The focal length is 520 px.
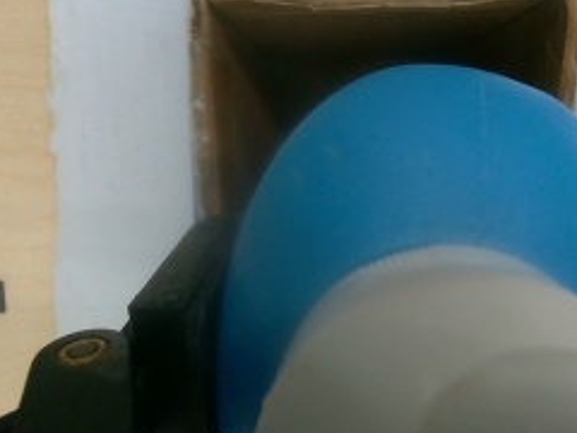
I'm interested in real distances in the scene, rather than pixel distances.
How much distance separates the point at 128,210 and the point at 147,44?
99mm

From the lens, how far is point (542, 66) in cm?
14.3

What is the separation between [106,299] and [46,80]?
5.45 inches

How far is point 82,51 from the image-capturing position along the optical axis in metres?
0.32

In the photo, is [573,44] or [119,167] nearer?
[573,44]

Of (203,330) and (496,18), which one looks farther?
(496,18)

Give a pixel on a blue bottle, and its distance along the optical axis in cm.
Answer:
(433, 224), 7.7 cm

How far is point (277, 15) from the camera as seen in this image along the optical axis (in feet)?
0.48

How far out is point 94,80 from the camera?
0.32 m

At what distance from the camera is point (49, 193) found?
0.34m

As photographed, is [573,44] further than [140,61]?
No

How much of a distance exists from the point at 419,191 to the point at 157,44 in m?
0.27

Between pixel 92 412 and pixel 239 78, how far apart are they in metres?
0.13

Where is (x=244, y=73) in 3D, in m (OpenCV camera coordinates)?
(-0.015, -0.050, 0.187)

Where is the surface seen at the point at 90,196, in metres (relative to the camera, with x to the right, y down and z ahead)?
(-0.120, -0.012, 0.333)

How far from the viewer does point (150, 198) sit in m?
0.33

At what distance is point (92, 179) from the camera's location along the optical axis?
0.33 m

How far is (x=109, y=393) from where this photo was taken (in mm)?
73
